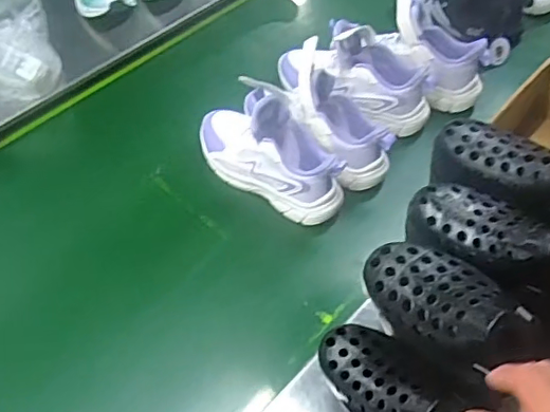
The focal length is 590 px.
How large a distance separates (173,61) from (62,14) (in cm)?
20.1

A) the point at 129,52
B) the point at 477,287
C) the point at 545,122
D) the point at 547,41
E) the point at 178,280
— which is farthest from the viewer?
the point at 547,41

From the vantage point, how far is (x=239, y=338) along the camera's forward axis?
70.4 centimetres

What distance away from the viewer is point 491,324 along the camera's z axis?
1.389 feet

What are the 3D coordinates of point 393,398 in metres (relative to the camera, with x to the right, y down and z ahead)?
(0.095, 0.154, 0.472)

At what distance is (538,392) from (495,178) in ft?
0.939

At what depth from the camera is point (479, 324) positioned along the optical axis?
0.430m

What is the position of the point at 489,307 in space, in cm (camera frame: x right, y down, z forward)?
(15.9, 7.6, 43.9)

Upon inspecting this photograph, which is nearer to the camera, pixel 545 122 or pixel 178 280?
pixel 178 280

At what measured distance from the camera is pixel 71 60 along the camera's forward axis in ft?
3.101

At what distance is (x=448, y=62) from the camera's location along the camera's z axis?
2.905 ft

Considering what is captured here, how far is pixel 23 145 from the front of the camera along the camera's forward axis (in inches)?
33.77

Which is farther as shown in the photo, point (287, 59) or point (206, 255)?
point (287, 59)

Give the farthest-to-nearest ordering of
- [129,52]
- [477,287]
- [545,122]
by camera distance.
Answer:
[129,52] > [545,122] > [477,287]

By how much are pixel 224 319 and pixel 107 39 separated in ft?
1.892

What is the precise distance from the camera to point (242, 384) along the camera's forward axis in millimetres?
680

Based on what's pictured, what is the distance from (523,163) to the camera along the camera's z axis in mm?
585

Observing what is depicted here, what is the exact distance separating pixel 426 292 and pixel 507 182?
183 millimetres

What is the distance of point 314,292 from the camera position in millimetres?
731

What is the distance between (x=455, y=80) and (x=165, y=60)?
0.461 m

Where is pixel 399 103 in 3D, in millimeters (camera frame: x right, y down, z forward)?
(180, -149, 858)

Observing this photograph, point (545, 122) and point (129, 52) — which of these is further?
point (129, 52)

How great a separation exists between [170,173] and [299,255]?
0.738 feet
